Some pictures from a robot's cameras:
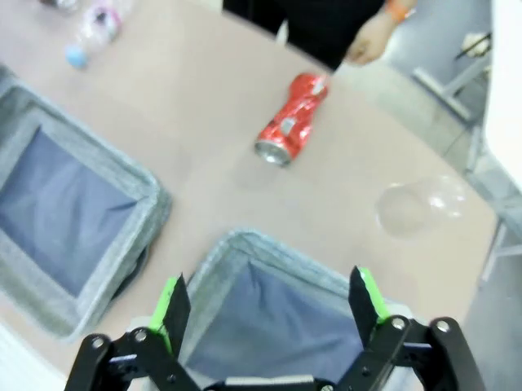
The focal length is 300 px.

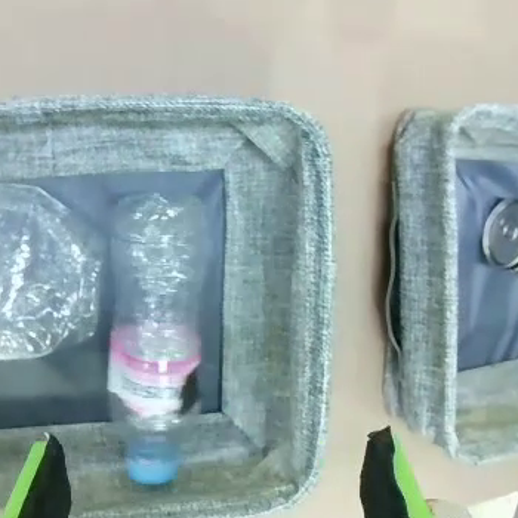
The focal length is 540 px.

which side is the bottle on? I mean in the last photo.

Left

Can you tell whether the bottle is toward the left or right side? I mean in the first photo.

Left

